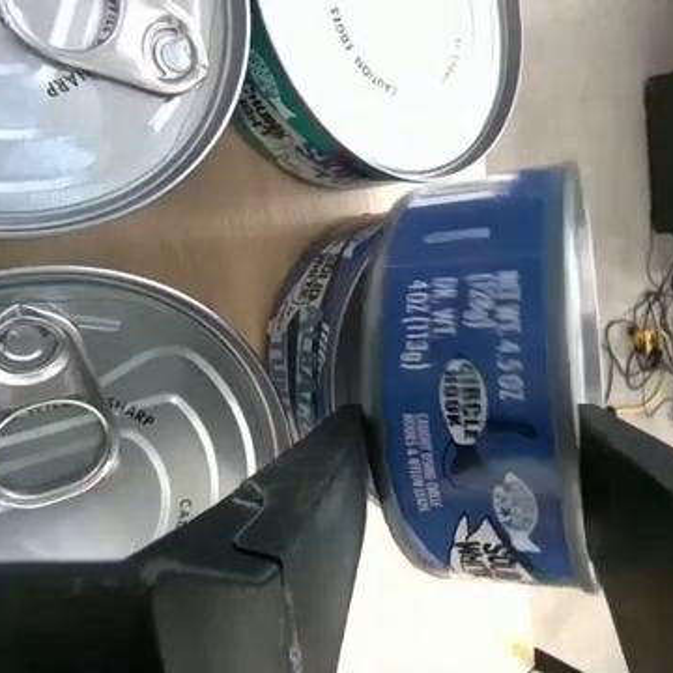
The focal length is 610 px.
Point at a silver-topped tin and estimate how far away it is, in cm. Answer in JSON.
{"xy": [57, 412], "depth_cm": 9.8}
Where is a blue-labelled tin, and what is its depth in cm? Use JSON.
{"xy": [479, 356], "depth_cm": 9.3}
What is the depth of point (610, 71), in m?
2.070
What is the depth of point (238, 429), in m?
0.122
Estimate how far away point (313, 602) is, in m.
0.069
